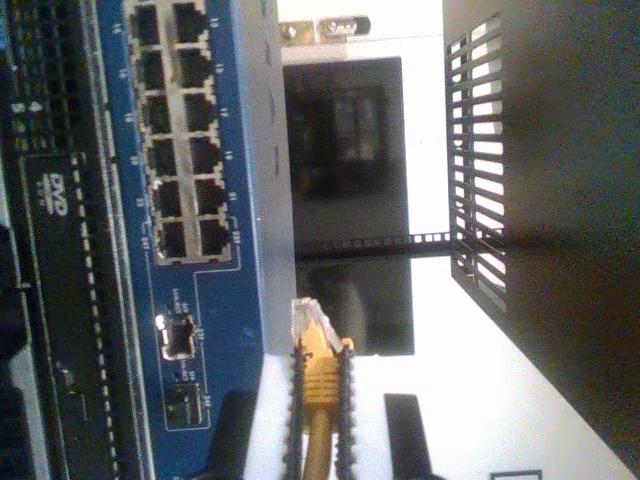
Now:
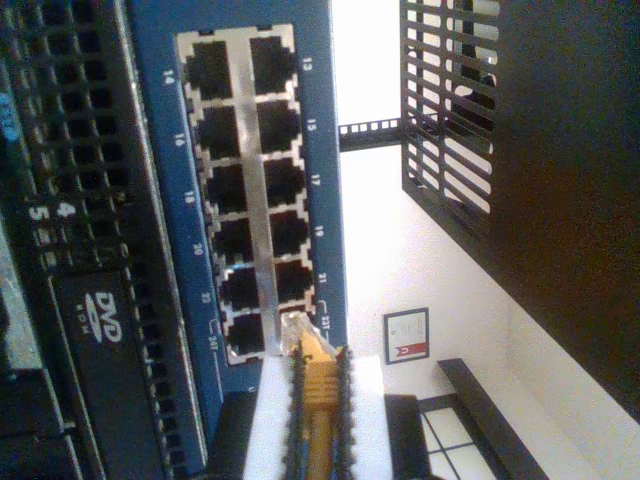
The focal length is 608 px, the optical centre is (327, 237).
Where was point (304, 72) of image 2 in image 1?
[212, 28]
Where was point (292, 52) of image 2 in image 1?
[203, 14]
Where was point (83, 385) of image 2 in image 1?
[37, 250]
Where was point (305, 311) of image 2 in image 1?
[219, 225]
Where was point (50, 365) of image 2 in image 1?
[15, 227]
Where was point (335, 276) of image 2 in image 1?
[242, 194]
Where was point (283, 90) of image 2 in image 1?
[197, 41]
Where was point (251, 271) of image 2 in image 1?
[175, 183]
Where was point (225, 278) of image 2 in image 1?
[155, 187]
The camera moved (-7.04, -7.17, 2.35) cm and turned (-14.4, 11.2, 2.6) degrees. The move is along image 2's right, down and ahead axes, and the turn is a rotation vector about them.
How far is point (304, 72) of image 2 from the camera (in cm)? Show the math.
Match in image 1: (212, 28)
Lens distortion: small
Corrected for the turn = (212, 28) rotated by (14.4, -11.2, -2.6) degrees = (41, -176)
Parallax in x = 41 - 304 = -263 px
Pixels from centre = 41 - 327 = -286 px
Depth = (focal length * move right - pixels from centre * move ahead) / parallax = (608 * (-7.04) - (-286) * 2.35) / (-263) = (-4280.32 - (-672.1)) / (-263) = -3608.22 / (-263) = 13.7 cm
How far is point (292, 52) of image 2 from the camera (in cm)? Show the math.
Match in image 1: (203, 14)
Lens distortion: small
Corrected for the turn = (203, 14) rotated by (14.4, -11.2, -2.6) degrees = (26, -196)
Parallax in x = 26 - 292 = -266 px
Pixels from centre = 26 - 327 = -301 px
Depth = (focal length * move right - pixels from centre * move ahead) / parallax = (608 * (-7.04) - (-301) * 2.35) / (-266) = (-4280.32 - (-707.35)) / (-266) = -3572.97 / (-266) = 13.4 cm
